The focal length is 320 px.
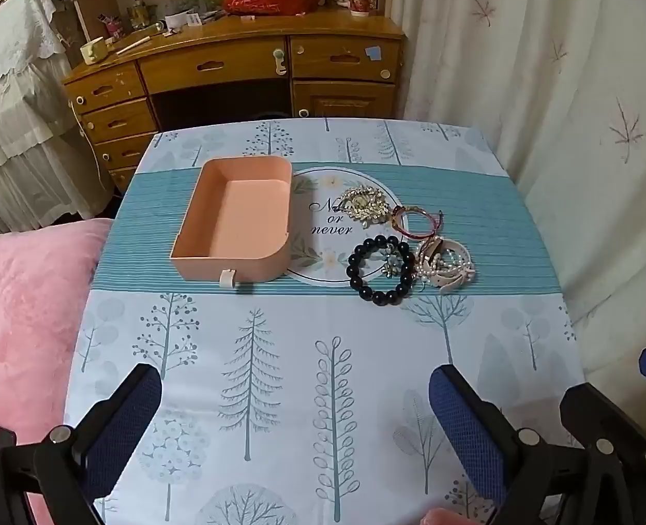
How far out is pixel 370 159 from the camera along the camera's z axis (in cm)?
49.5

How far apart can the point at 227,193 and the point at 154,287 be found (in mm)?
173

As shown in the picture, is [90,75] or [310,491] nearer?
[310,491]

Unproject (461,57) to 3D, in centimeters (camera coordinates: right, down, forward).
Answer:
(30.2, -43.2, 52.6)

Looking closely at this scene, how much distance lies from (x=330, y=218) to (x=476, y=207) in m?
0.230

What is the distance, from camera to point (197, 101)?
3.665ft

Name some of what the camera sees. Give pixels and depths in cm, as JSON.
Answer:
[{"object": "tablecloth", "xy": [273, 392], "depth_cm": 29.9}]

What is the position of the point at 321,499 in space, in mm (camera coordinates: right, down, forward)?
(5, 223, 241)

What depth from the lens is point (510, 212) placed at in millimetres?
447

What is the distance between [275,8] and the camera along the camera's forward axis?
811 mm

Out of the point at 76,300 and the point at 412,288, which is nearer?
the point at 412,288

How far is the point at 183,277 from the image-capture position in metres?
0.358

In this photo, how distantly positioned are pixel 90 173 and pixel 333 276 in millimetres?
1315

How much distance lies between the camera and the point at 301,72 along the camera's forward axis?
871 mm

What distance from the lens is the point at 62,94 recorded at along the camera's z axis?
81.5 centimetres

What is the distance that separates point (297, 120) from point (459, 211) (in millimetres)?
335

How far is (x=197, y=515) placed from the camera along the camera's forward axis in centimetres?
22.1
